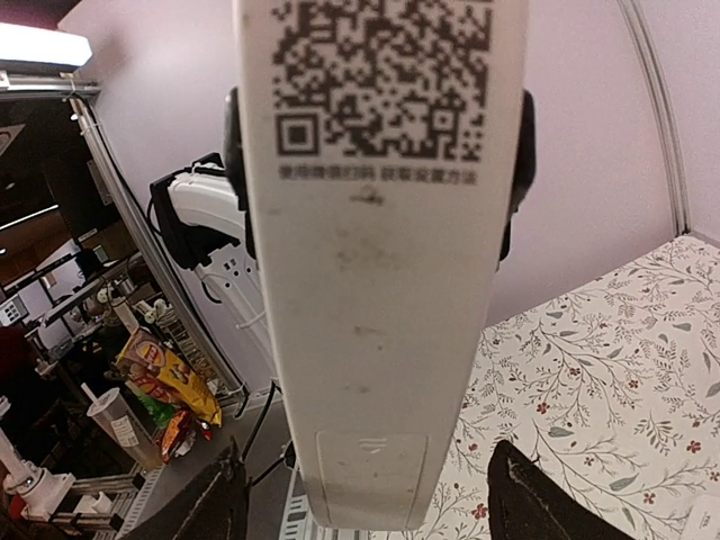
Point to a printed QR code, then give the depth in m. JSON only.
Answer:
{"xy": [383, 80], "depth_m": 0.042}

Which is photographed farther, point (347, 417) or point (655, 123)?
point (655, 123)

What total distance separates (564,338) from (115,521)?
85.8 cm

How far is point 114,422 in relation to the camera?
608 mm

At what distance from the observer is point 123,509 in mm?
555

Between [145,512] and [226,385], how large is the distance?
0.330 m

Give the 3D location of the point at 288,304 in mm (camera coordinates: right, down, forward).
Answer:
(-12, 6, 60)

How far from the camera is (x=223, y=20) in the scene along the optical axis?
0.536m

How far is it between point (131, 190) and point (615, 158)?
0.930 metres

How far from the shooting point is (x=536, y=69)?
1.793 ft

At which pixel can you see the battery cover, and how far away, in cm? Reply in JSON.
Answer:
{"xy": [368, 474], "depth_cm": 8.7}

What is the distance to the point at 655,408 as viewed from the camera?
0.341 m

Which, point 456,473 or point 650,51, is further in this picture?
point 650,51

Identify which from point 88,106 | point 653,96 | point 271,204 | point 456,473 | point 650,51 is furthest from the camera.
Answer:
point 88,106

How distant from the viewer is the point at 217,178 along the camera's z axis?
0.358 meters

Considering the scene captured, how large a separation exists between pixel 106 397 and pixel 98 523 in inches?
10.42

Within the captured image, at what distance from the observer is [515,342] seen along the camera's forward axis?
23.12 inches

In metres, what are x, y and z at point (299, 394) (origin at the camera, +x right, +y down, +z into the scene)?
(-0.012, 0.025, 0.071)

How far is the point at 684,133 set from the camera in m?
0.520
